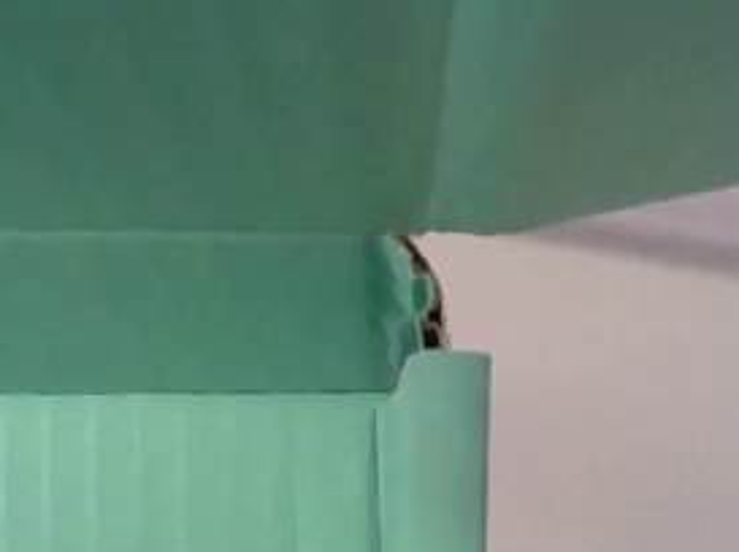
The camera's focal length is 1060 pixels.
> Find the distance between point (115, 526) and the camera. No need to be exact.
About 114 millimeters.
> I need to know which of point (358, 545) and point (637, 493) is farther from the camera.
Point (637, 493).
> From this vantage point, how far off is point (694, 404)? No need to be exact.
About 448 millimeters.
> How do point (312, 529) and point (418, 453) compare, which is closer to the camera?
Point (418, 453).
